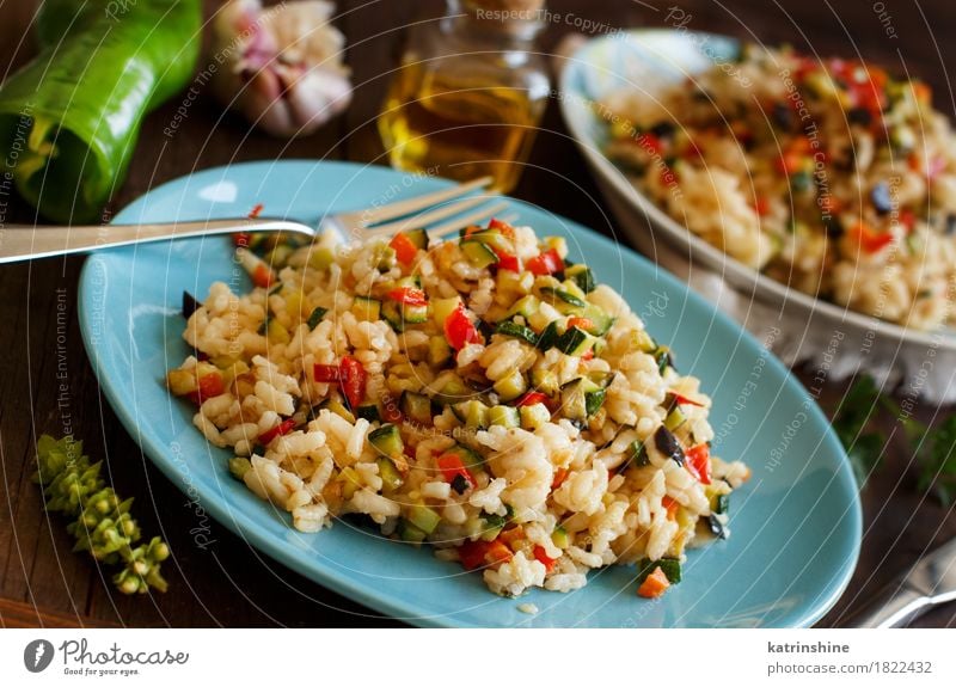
When the green herb sprig located at (98, 515) and the metal utensil handle located at (892, 607) are compared by camera distance, the farther is the metal utensil handle.
When the pile of rice on plate located at (459, 406) and the surface at (102, 135) are compared by camera distance, the farther is the surface at (102, 135).
When the surface at (104, 135) and the surface at (177, 564) are compared by camera distance, the farther is the surface at (104, 135).
